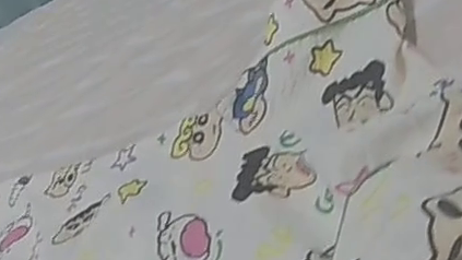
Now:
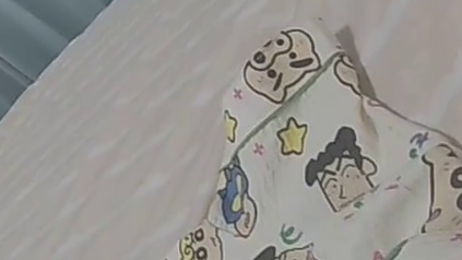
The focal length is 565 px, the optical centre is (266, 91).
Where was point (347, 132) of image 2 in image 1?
[377, 66]
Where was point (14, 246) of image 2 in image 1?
[24, 103]
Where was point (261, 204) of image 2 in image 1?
[272, 108]
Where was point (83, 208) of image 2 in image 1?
[103, 83]
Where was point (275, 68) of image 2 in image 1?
out of view
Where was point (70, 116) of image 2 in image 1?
[121, 8]
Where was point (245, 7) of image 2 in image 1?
out of view
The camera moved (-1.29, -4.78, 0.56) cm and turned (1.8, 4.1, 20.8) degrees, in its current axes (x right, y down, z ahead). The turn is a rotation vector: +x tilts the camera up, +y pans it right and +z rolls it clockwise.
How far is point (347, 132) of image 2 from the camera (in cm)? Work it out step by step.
In image 1: (377, 66)
Lens distortion: small
Corrected for the turn = (377, 66) rotated by (-1.8, -4.1, -20.8) degrees = (324, 53)
Parallax in y = 53 - 132 = -79 px
Pixels from centre = 53 - 91 = -38 px
Depth = (focal length * move down - pixels from centre * move ahead) / parallax = (565 * (-4.78) - (-38) * 0.56) / (-79) = (-2700.7 - (-21.28)) / (-79) = -2679.42 / (-79) = 33.9 cm
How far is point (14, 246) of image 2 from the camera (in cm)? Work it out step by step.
In image 1: (24, 103)
Lens distortion: too large to triangulate
Estimated depth ≈ 77.5 cm
